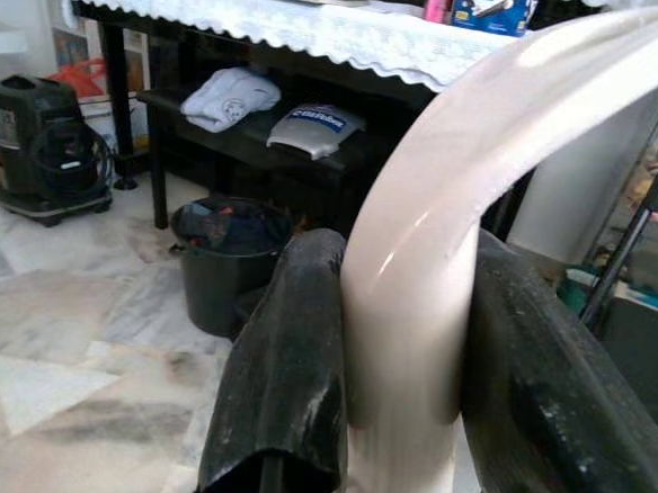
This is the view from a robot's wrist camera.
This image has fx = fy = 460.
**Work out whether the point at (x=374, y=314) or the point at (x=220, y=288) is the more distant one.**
My answer is the point at (x=220, y=288).

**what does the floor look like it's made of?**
marble or stone tiles

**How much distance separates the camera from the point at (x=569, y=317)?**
Somewhere near 63 millimeters.

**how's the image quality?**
a bit soft and grainy

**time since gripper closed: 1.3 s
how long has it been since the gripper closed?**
it's been 1.3 seconds since the gripper closed.

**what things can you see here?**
there's a curved pale object between black gripper fingers, a black bucket, a dark table with a white cloth, some folded fabric and a dark machine on the floor.

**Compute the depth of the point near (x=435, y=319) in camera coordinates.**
Roughly 64 millimeters.

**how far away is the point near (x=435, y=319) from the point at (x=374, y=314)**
Roughly 9 millimeters in a straight line.

